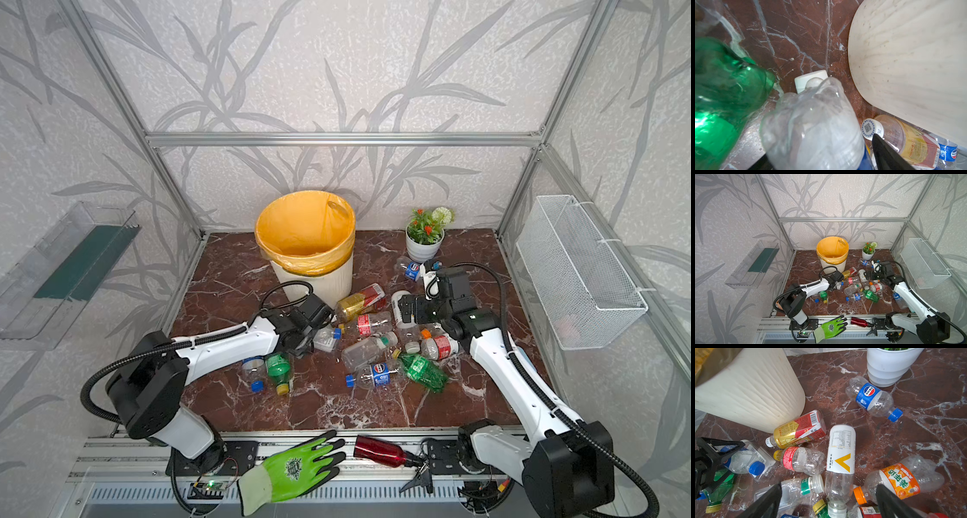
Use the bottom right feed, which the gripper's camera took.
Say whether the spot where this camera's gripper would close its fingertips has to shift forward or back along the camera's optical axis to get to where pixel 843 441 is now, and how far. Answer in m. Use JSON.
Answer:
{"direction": "forward", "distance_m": 0.118}

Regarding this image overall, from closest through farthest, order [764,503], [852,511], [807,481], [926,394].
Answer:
[764,503], [852,511], [807,481], [926,394]

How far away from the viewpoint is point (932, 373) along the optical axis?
0.278 metres

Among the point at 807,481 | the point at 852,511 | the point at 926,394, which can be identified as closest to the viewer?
the point at 852,511

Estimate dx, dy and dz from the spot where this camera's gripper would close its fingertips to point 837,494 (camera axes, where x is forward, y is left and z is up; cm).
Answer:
(10.6, -2.2, -7.0)

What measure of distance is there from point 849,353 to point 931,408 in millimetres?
326

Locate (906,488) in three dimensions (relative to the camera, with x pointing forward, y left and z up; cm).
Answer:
(17.0, -14.2, -9.2)

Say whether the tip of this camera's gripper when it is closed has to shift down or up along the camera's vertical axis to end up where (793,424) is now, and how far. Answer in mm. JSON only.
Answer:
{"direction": "up", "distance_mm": 74}

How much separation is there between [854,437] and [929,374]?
0.967 ft

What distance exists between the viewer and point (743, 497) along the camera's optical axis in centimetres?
30.4

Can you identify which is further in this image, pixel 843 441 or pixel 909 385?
pixel 909 385

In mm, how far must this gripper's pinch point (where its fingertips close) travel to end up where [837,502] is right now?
138

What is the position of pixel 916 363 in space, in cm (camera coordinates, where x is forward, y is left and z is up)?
(29.9, -27.9, 20.6)

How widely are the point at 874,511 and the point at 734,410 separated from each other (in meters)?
0.335

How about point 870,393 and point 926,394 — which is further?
point 926,394

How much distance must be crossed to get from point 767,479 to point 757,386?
245 mm

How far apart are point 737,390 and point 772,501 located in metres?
0.195

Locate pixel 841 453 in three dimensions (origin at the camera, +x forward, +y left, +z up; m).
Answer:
(0.206, -0.030, -0.041)

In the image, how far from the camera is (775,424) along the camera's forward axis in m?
0.289

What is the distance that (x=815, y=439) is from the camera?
0.284m

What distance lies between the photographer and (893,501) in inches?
2.70

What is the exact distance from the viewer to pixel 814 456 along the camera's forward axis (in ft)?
0.742

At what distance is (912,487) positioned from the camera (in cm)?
16.9

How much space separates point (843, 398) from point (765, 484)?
36.0 cm

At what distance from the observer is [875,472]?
20.2 cm

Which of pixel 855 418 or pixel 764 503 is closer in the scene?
pixel 764 503

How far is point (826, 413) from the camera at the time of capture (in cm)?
32.3
